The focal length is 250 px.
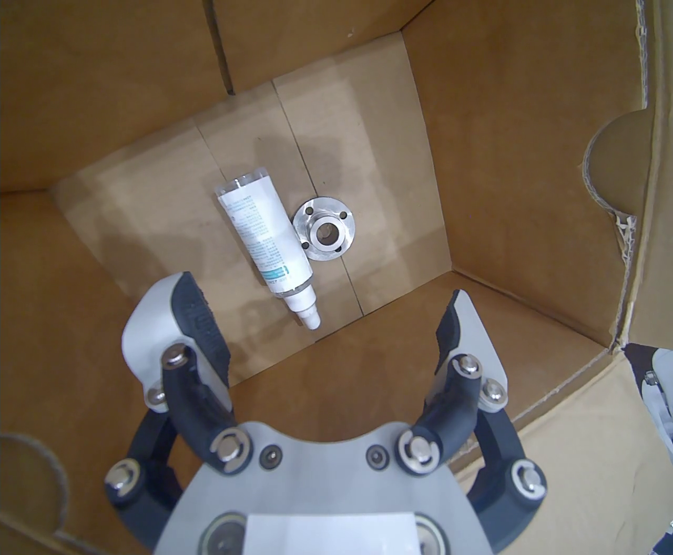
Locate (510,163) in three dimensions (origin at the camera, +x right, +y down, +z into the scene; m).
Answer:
(0.125, -0.080, 0.166)

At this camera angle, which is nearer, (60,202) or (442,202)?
(60,202)

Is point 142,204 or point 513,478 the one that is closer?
point 513,478

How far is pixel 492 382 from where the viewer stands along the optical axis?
0.08 m

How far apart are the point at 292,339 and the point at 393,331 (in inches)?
4.01

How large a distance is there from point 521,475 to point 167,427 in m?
0.10

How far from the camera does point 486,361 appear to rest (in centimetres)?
8.7

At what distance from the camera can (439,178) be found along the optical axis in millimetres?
237

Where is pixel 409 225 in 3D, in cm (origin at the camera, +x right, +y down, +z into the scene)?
(8.2, -5.5, 25.1)

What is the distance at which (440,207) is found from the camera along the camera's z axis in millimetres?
253

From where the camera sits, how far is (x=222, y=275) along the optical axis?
22.1 cm

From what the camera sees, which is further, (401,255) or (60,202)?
(401,255)

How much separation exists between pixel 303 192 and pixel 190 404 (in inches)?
7.20

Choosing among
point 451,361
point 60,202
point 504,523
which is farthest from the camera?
point 60,202

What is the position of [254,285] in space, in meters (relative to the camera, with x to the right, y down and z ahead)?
(-0.067, 0.004, 0.232)

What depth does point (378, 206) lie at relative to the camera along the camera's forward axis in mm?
235

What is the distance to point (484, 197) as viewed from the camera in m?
0.20

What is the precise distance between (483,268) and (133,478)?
0.28 m

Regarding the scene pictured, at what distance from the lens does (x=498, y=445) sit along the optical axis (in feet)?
0.23

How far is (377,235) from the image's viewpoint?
24.6 centimetres

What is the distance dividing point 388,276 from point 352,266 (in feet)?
0.14

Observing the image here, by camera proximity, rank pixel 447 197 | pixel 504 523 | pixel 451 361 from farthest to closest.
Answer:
1. pixel 447 197
2. pixel 451 361
3. pixel 504 523

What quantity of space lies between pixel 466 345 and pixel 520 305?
6.46 inches
